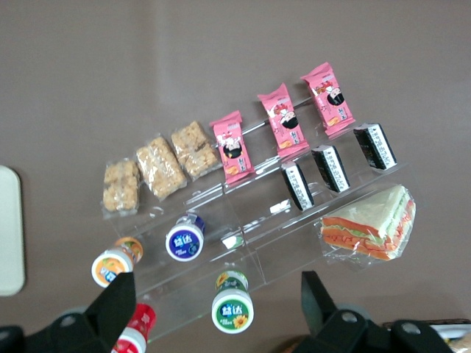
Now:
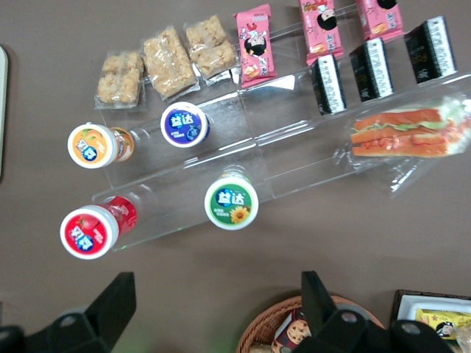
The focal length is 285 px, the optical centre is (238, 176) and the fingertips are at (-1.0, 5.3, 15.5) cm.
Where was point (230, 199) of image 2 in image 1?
[231, 311]
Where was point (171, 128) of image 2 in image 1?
[175, 248]
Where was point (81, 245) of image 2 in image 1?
out of view
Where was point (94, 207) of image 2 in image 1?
[125, 330]
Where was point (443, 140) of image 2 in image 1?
[385, 249]
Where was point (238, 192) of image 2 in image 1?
[236, 305]
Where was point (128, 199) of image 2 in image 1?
[146, 304]
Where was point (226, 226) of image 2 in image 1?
[231, 330]
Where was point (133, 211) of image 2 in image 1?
[152, 314]
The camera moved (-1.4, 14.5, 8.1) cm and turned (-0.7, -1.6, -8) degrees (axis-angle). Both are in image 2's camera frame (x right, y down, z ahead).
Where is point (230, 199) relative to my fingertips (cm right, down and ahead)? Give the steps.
Same point in image 1: (231, 311)
Lens distortion: small
With the camera's turn undone = (231, 311) rotated by (0.7, 1.6, 8) degrees = (221, 305)
Disparity in y = 305 - 199 = 106 px
Pixels from centre = 305 - 176 = 129 px
Depth = (focal length · move down - pixels from centre · move ahead) / disparity = (285 · 14.5 - 129 · 8.1) / 106 = (4132.5 - 1044.9) / 106 = 3087.6 / 106 = 29.1 cm
Right of the camera = (x - centre x) · depth / focal length = (230 - 238) · 29.1 / 285 = -0.8 cm
Down from the camera = (y - centre y) · depth / focal length = (199 - 176) · 29.1 / 285 = 2.3 cm
From the fingertips = (right, down, depth) - fingertips = (-0.8, 2.3, 29.1) - (-1.0, 5.3, 15.5) = (0.2, -3.0, 13.6) cm
Between the fingers? no
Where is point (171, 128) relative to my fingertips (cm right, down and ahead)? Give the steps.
Same point in image 1: (175, 248)
Lens distortion: small
With the camera's turn undone = (175, 248) rotated by (0.7, 1.6, 8) degrees = (174, 235)
Disparity in y = 235 - 128 = 107 px
Pixels from centre = 235 - 176 = 59 px
Depth = (focal length · move down - pixels from centre · move ahead) / disparity = (285 · 14.5 - 59 · 8.1) / 107 = (4132.5 - 477.9) / 107 = 3654.6 / 107 = 34.2 cm
Right of the camera ≈ -8.0 cm
Down from the camera ≈ -5.9 cm
From the fingertips = (right, down, depth) - fingertips = (-8.0, -5.9, 34.2) - (-1.0, 5.3, 15.5) = (-7.0, -11.2, 18.7) cm
Between the fingers? no
